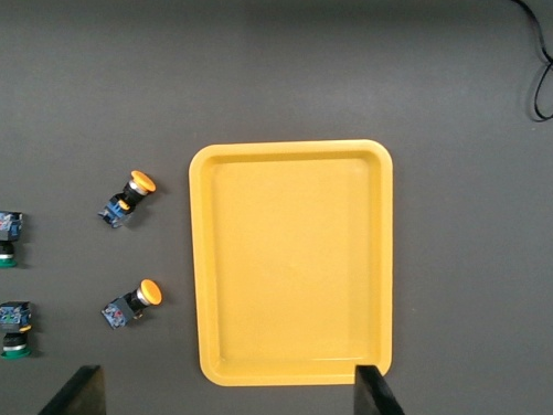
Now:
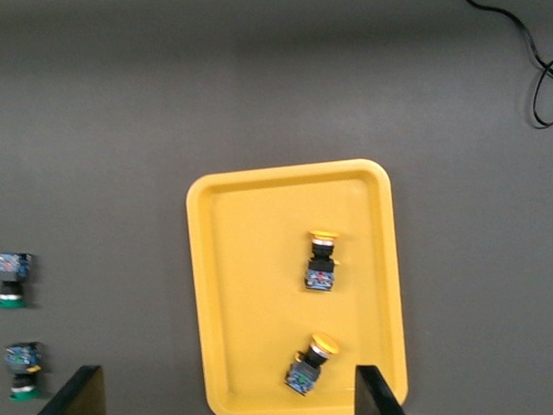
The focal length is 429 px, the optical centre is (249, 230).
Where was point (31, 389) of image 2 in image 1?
[22, 347]
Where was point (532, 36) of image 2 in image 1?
[541, 28]
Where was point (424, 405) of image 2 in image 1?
[405, 376]
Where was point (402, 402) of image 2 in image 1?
[385, 373]
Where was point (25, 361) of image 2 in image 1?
[17, 320]
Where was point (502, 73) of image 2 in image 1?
[509, 63]
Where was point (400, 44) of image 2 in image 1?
[413, 25]
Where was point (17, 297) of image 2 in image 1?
[8, 256]
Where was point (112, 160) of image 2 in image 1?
[112, 122]
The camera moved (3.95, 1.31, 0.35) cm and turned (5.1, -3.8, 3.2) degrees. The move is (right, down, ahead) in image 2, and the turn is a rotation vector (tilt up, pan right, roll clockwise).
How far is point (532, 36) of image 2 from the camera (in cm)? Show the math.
Match in image 1: (541, 28)
Lens distortion: small
Corrected for the turn = (541, 28) rotated by (-5.1, 3.8, -3.2) degrees = (561, 48)
Parallax in x = 561 − 532 = 29 px
Pixels from centre = 561 − 249 = 312 px
Depth = (focal length × move right − pixels from centre × move ahead) ÷ parallax = (429 × 3.95 − 312 × 0.35) ÷ 29 = (1694.55 − 109.2) ÷ 29 = 1585.35 ÷ 29 = 54.7 cm
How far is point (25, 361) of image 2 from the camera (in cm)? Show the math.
Match in image 1: (17, 320)
Lens distortion: small
Corrected for the turn = (17, 320) rotated by (-5.1, 3.8, -3.2) degrees = (54, 369)
Parallax in x = 54 − 25 = 29 px
Pixels from centre = 54 − 249 = -195 px
Depth = (focal length × move right − pixels from centre × move ahead) ÷ parallax = (429 × 3.95 − (-195) × 0.35) ÷ 29 = (1694.55 − (-68.25)) ÷ 29 = 1762.8 ÷ 29 = 60.8 cm
